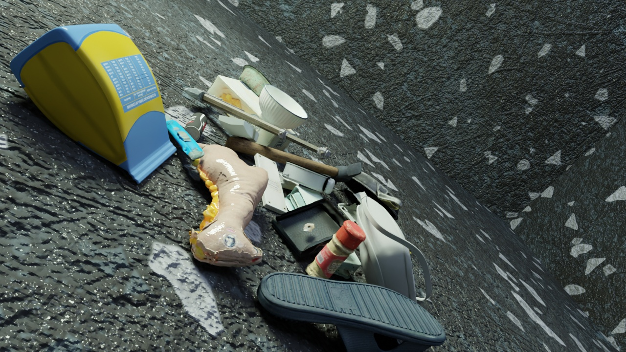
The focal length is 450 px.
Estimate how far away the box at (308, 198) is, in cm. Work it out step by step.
Endpoints: (293, 188), (356, 269)
Actual size: about 18.9 cm
Apparent size = sqrt((356 - 293)^2 + (269 - 188)^2) = 103 px
Depth = focal length * actual size / apparent size = 450 * 18.9 / 103 = 82.6 cm
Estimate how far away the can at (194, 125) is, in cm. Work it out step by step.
Endpoints: (205, 115), (190, 135)
Actual size: about 4.6 cm
Apparent size = sqrt((205 - 190)^2 + (135 - 115)^2) = 25 px
Depth = focal length * actual size / apparent size = 450 * 4.6 / 25 = 82.8 cm
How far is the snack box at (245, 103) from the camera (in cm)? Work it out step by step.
Endpoints: (211, 84), (268, 142)
Actual size: about 19.3 cm
Apparent size = sqrt((268 - 211)^2 + (142 - 84)^2) = 81 px
Depth = focal length * actual size / apparent size = 450 * 19.3 / 81 = 107.2 cm
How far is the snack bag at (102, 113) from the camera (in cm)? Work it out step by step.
Endpoints: (49, 30), (154, 170)
Actual size: about 24.3 cm
Apparent size = sqrt((154 - 49)^2 + (170 - 30)^2) = 175 px
Depth = focal length * actual size / apparent size = 450 * 24.3 / 175 = 62.5 cm
